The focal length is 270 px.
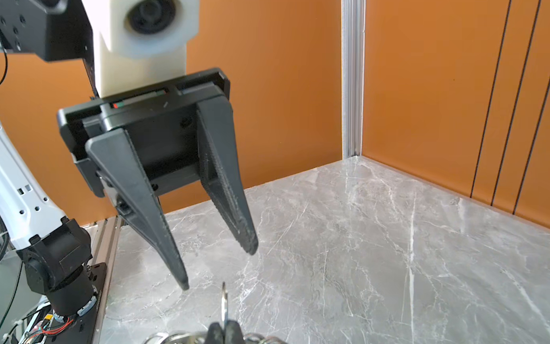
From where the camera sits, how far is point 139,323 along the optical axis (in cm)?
37.1

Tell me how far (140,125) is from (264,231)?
1.469 feet

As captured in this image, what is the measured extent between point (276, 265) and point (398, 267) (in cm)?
18.6

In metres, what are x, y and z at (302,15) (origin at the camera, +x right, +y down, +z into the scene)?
(0.064, -0.383, 0.741)

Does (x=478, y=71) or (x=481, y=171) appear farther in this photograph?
(x=481, y=171)

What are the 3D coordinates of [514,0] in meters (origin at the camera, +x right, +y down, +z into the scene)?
(0.369, -0.252, 0.515)

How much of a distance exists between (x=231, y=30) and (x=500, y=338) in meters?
0.70

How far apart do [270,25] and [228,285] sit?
1.977 ft

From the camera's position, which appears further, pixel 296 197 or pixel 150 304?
pixel 296 197

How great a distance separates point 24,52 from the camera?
179 mm

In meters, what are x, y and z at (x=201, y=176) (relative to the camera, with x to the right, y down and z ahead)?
(-0.052, 0.003, 0.182)

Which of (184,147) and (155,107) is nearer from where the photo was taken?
(155,107)

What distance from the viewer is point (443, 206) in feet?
1.94

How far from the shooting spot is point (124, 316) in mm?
381

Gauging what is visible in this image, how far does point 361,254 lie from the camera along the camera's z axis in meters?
0.48

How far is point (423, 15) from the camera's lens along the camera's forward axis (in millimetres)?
644

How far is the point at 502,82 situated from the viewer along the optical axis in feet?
1.82

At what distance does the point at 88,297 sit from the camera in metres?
0.39

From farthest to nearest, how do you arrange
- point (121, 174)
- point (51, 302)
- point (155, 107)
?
point (51, 302)
point (155, 107)
point (121, 174)

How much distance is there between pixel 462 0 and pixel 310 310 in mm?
586

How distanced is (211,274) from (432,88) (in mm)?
597

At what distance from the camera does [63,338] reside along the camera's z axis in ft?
1.11

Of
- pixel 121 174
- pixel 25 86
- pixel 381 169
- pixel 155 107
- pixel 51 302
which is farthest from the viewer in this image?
pixel 381 169
